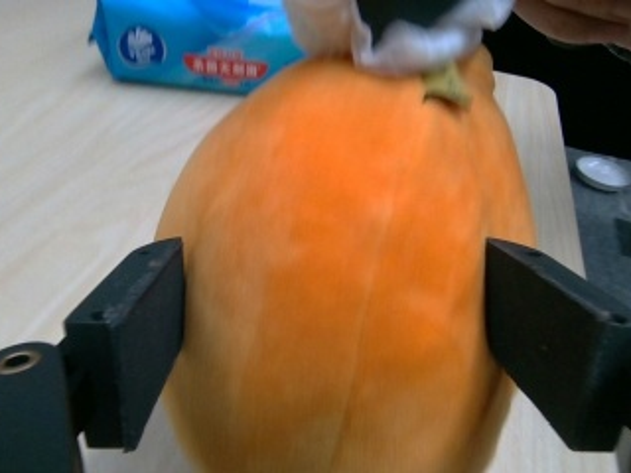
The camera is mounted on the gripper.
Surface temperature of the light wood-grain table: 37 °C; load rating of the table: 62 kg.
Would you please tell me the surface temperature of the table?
37 °C
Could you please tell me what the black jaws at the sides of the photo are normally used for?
They are normally used for gripping and holding objects.
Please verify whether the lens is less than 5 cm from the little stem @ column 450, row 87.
Nope
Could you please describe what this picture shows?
A large, rounded orange object that looks like a pumpkin sits between two black gripper jaws above a light wood-grain table, with something white touching its top and a blue package behind it.
